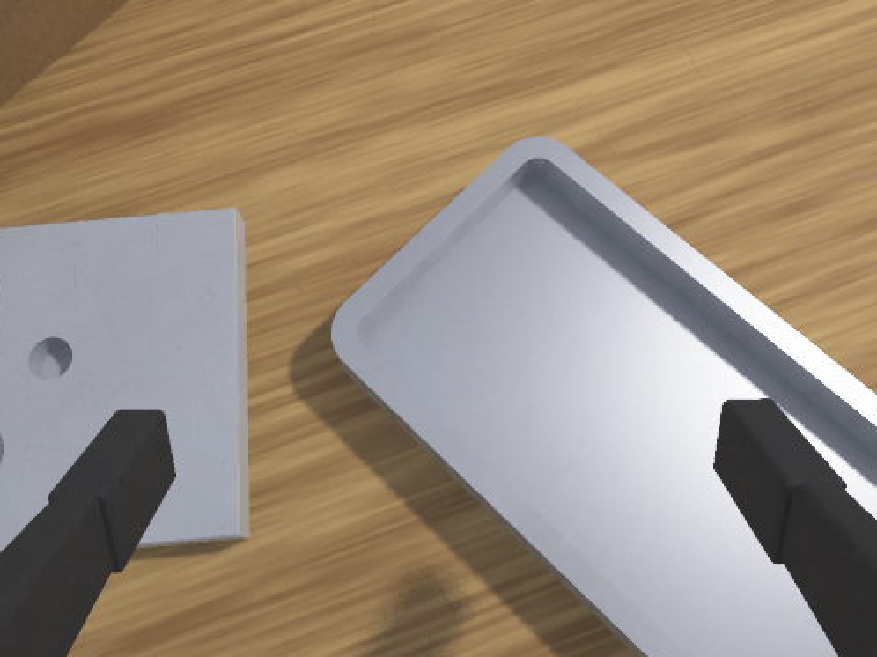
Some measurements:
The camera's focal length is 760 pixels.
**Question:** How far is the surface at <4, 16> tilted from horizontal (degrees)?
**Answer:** 90 deg.

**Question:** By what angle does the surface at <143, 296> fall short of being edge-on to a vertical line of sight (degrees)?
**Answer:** 90 deg.

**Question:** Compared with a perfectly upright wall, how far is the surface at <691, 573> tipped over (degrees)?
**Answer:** 90 deg.

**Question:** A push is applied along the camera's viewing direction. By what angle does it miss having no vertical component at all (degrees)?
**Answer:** 72 deg.

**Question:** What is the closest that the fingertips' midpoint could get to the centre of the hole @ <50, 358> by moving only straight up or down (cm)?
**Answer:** 11 cm.

